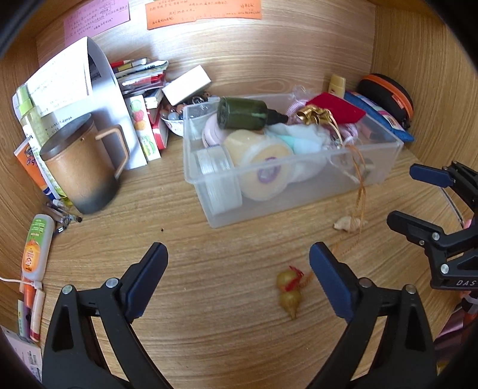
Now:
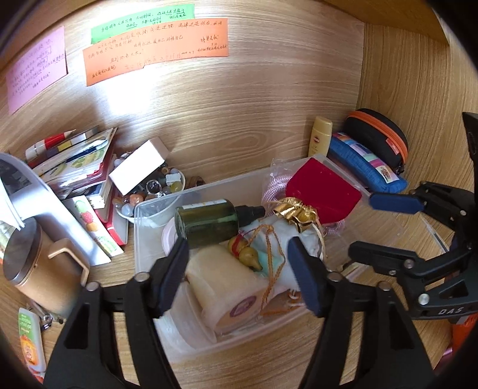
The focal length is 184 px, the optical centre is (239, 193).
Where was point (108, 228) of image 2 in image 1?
[154, 129]
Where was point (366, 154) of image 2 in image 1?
[375, 106]
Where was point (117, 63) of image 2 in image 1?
[174, 15]
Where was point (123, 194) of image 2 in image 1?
[171, 104]
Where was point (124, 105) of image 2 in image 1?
[177, 46]
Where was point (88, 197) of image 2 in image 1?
[144, 98]
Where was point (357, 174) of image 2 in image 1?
hidden
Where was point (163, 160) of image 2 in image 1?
[209, 80]
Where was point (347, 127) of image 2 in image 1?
[360, 88]
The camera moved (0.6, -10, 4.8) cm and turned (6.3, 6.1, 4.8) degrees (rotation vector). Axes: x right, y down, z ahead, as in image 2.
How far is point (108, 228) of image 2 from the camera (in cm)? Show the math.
Match in image 1: (154, 129)
Lens distortion: too large to triangulate
Depth ≈ 18.3 cm
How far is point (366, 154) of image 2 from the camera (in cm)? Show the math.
Match in image 1: (375, 106)
Lens distortion: too large to triangulate
Depth ≈ 27.3 cm
